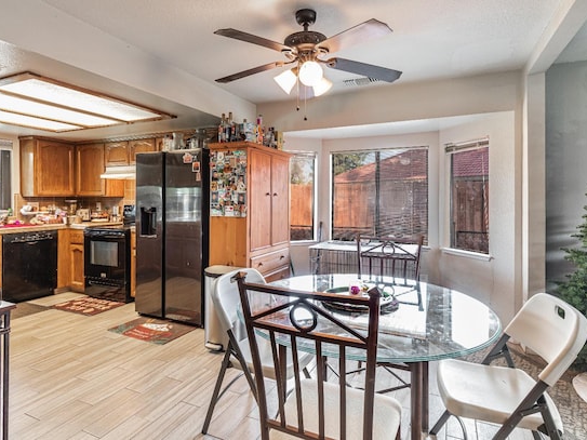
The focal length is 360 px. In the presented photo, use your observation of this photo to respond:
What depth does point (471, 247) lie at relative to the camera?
3962 millimetres

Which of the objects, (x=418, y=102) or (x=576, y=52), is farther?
(x=418, y=102)

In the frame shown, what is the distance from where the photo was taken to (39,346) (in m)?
3.07

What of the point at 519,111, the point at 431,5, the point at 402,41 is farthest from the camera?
the point at 519,111

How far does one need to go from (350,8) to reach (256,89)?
5.63ft

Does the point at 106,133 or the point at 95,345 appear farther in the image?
the point at 106,133

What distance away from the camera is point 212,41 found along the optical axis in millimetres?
2640

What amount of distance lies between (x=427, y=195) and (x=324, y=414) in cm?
351

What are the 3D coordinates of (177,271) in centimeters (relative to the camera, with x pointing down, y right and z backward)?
(54, -120, -368)

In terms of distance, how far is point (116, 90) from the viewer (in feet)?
9.25

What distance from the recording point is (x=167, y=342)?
3.25 m

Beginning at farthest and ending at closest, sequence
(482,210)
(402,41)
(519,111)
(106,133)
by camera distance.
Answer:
(106,133) → (482,210) → (519,111) → (402,41)

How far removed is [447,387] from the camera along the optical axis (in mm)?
1670

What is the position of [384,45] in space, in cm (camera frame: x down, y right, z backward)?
(-133, 69, -277)

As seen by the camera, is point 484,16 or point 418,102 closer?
point 484,16

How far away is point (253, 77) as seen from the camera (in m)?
3.38

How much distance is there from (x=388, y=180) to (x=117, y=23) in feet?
11.0

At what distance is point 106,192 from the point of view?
5040mm

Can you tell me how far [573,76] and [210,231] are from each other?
355 cm

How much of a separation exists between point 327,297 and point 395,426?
2.17ft

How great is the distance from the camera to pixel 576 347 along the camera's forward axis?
52.5 inches

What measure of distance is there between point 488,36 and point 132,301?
14.9 feet

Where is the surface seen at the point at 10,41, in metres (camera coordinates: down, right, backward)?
(-1.02, -1.61, -1.99)
